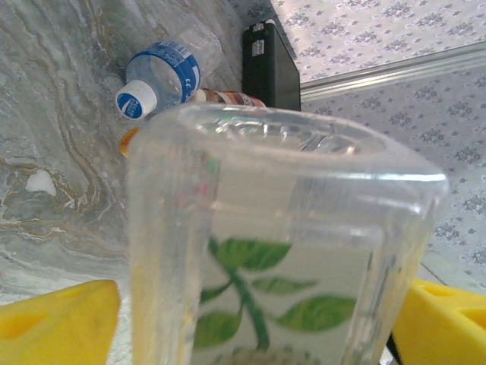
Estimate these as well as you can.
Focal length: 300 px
- If the camera image were accidentally flipped horizontally twice, which side of the gripper would the barcode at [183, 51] be on, left or right?
- Left
- With sorted(objs, key=lambda o: o.x), would the blue-labelled bottle at [165, 72] appear after or before a detection at the image's centre column?
- Before
